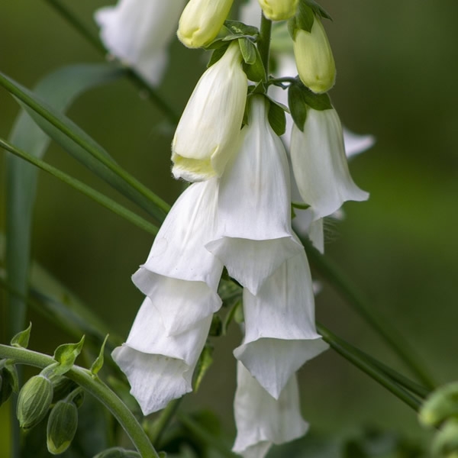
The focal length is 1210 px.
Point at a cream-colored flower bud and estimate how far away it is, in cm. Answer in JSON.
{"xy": [211, 120], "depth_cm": 30.9}
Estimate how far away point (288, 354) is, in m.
0.324
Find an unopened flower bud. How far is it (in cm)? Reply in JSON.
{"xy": [314, 58], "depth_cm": 31.8}
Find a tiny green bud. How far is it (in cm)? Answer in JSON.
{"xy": [34, 401], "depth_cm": 29.7}
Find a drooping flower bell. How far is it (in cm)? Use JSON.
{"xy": [255, 205], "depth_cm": 31.5}
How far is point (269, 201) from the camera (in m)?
0.317
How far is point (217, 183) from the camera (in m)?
0.326
